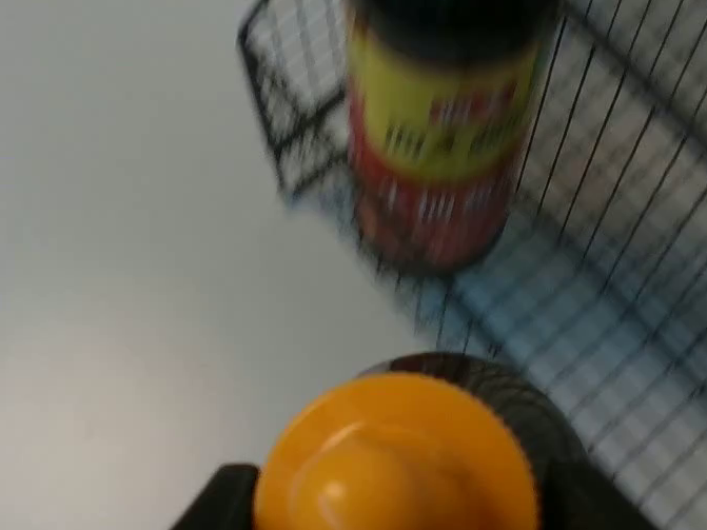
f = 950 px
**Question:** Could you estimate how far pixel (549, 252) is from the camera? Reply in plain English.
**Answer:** Pixel (549, 252) appears at a camera distance of 45.7 cm.

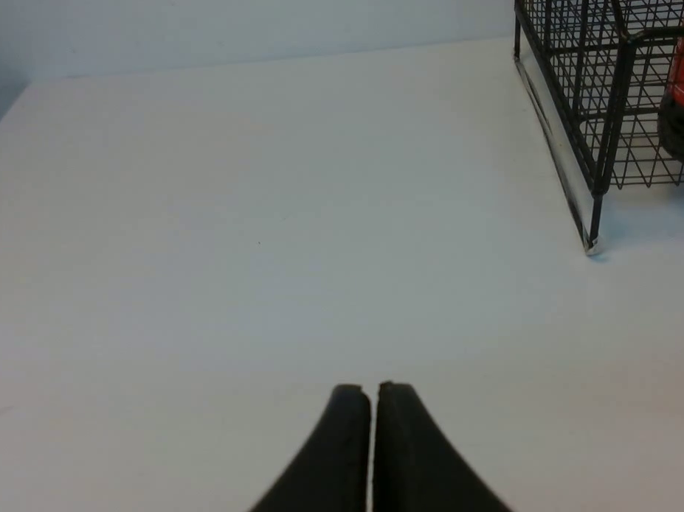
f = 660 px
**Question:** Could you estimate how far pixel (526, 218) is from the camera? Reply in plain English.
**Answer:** Pixel (526, 218) appears at a camera distance of 37.2 cm.

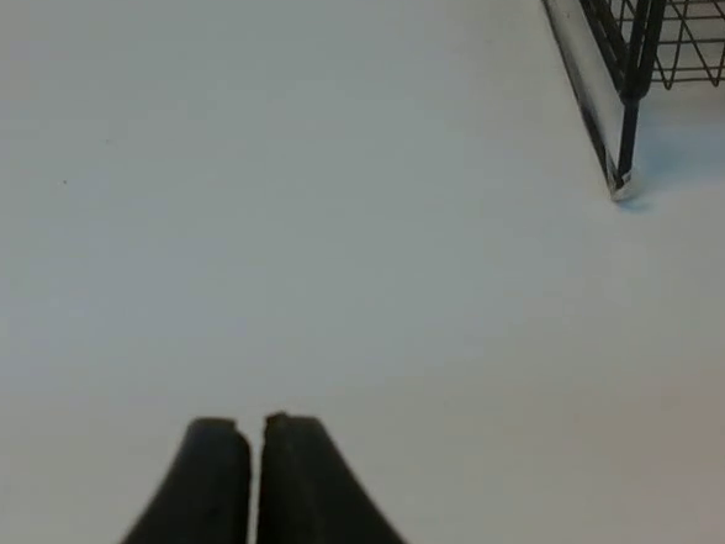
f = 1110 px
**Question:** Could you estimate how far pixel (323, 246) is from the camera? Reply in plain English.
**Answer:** Pixel (323, 246) appears at a camera distance of 34.2 cm.

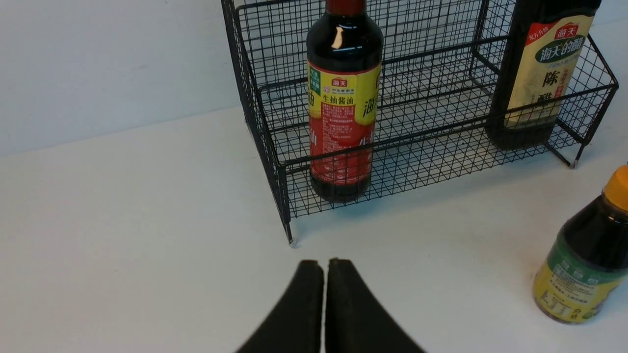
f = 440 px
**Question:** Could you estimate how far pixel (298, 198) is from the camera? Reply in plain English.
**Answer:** Pixel (298, 198) appears at a camera distance of 51.3 cm.

